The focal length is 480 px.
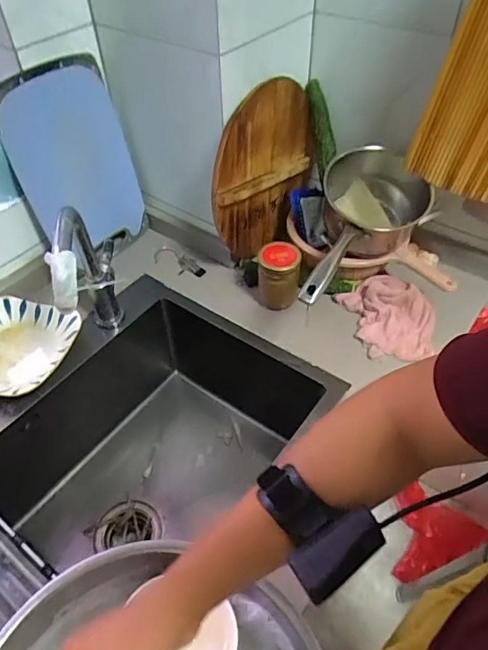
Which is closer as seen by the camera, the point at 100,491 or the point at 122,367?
the point at 100,491

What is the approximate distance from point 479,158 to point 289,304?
1.198 ft

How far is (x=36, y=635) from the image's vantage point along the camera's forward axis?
47.3 cm

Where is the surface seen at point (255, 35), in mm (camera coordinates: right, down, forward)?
(20, -514, 855)

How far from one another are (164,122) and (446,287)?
0.58 m

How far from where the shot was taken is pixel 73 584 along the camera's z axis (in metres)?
0.48

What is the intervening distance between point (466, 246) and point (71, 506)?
0.85 m

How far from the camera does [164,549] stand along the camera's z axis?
1.624ft

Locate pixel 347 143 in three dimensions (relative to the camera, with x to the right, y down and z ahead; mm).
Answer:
(224, -393, 1045)

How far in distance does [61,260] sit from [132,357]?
0.44m

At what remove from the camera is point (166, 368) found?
1.01 meters

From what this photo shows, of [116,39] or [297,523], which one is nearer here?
[297,523]

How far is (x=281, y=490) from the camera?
0.36m

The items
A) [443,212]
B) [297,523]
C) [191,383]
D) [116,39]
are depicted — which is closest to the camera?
[297,523]

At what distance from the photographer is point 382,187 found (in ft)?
2.85

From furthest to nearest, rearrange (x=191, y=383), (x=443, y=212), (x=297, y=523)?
(x=191, y=383) → (x=443, y=212) → (x=297, y=523)

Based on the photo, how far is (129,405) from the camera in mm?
1062

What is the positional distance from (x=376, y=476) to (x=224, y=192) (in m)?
0.54

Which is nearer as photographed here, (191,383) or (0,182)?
(0,182)

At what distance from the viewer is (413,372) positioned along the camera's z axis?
37.9cm

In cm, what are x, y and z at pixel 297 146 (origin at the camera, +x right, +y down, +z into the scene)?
(10.2, -33.7, 90.8)

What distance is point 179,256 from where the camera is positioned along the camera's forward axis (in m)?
0.94

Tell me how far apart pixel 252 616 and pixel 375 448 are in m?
0.24
